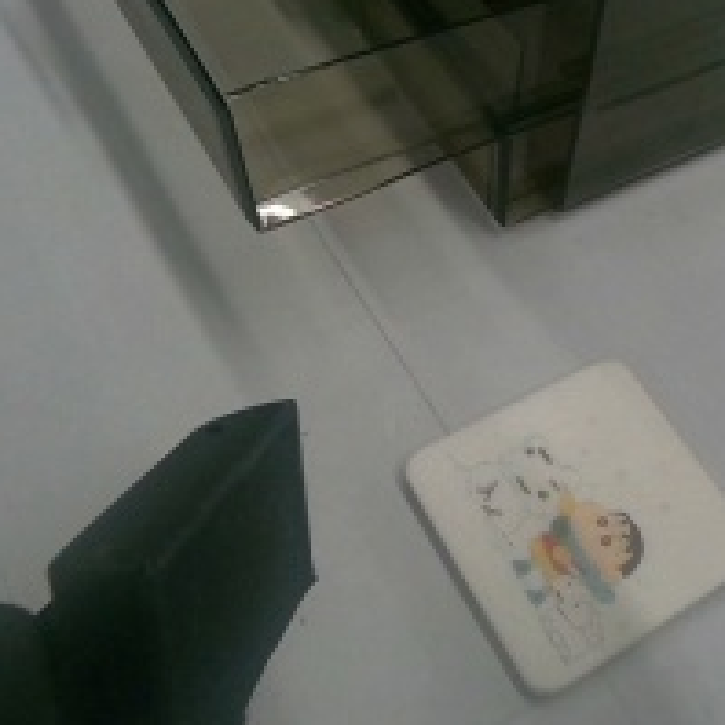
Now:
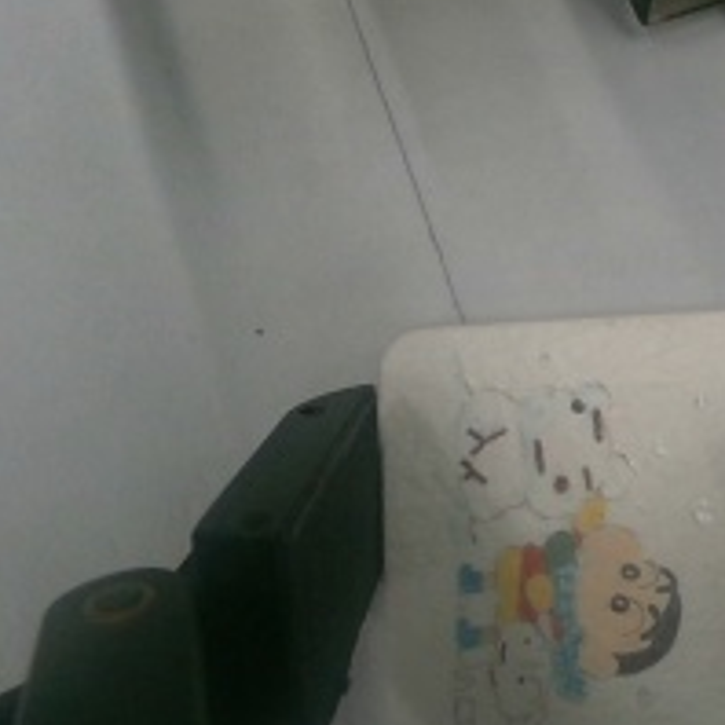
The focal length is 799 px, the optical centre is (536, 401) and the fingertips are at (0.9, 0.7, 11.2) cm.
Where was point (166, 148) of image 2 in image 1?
[219, 334]
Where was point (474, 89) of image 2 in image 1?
[409, 276]
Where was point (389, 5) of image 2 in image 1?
[347, 236]
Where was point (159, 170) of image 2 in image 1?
[217, 348]
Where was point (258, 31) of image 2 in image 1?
[266, 260]
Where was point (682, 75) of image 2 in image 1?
[531, 252]
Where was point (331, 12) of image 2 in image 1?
[311, 244]
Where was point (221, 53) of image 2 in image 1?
[245, 275]
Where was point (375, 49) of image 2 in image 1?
[343, 262]
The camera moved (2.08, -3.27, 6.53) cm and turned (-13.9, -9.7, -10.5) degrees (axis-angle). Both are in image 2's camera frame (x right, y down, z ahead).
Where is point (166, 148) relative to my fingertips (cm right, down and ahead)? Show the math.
Match in image 1: (219, 334)
Lens distortion: small
Corrected for the turn = (219, 334) rotated by (13.9, 9.7, 10.5) degrees = (388, 94)
Shift in x = 388 - 166 = 222 px
Pixels from centre = 388 - 536 = -148 px
Depth = (focal length · move right - pixels from centre · move ahead) / shift = (799 · 2.08 - (-148) · 6.53) / 222 = (1661.92 - (-966.44)) / 222 = 2628.36 / 222 = 11.8 cm
Right of the camera = (x - centre x) · depth / focal length = (166 - 536) · 11.8 / 799 = -5.5 cm
Down from the camera = (y - centre y) · depth / focal length = (148 - 401) · 11.8 / 799 = -3.7 cm
From the fingertips = (right, down, depth) - fingertips = (-5.5, -3.7, 11.8) - (0.9, 0.7, 11.2) = (-6.4, -4.4, 0.6) cm
Between the fingers? no
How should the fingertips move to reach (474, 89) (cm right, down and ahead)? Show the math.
Match in image 1: (409, 276)
Lens distortion: small
Corrected for the turn = (409, 276) rotated by (13.9, 9.7, 10.5) degrees = (586, 58)
Shift in x = 586 - 474 = 112 px
Pixels from centre = 586 - 536 = 50 px
Depth = (focal length · move right - pixels from centre · move ahead) / shift = (799 · 2.08 - 50 · 6.53) / 112 = (1661.92 - 326.5) / 112 = 1335.42 / 112 = 11.9 cm
Right of the camera = (x - centre x) · depth / focal length = (474 - 536) · 11.9 / 799 = -0.9 cm
Down from the camera = (y - centre y) · depth / focal length = (89 - 401) · 11.9 / 799 = -4.6 cm
From the fingertips = (right, down, depth) - fingertips = (-0.9, -4.6, 11.9) - (0.9, 0.7, 11.2) = (-1.8, -5.3, 0.7) cm
Between the fingers? no
